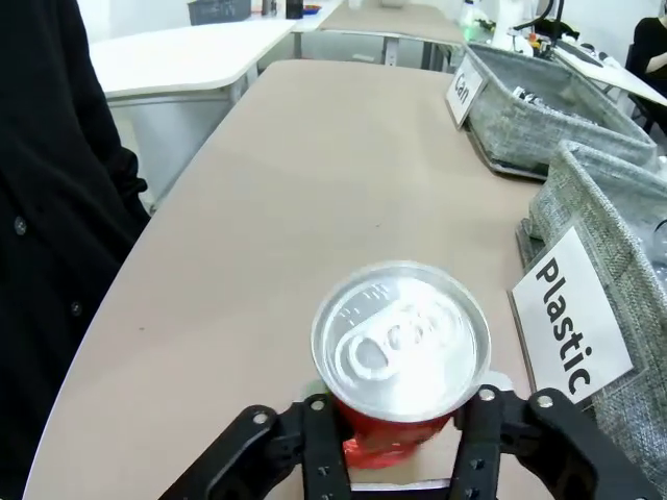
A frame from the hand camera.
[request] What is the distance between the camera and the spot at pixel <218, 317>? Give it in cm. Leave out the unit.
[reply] 25.2
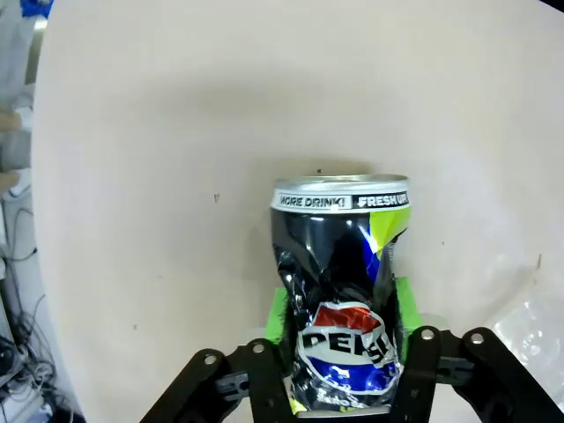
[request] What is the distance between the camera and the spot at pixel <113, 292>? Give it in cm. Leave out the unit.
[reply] 17.7
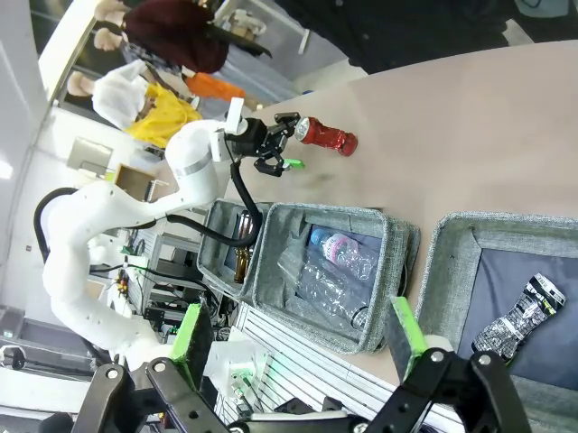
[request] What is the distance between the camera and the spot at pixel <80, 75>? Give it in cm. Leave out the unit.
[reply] 183.4
